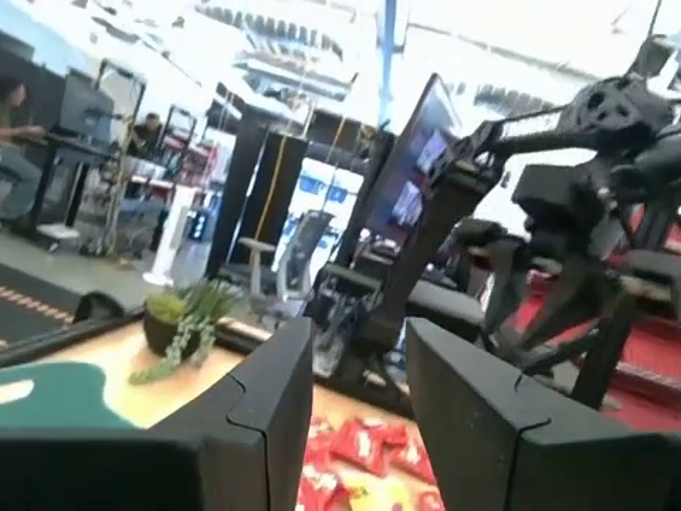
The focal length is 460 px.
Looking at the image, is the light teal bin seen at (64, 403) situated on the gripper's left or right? left
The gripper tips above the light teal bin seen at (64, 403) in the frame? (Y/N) Y
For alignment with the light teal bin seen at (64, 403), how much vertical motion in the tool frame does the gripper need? down 19.4 cm
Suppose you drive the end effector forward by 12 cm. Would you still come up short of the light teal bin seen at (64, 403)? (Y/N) Y
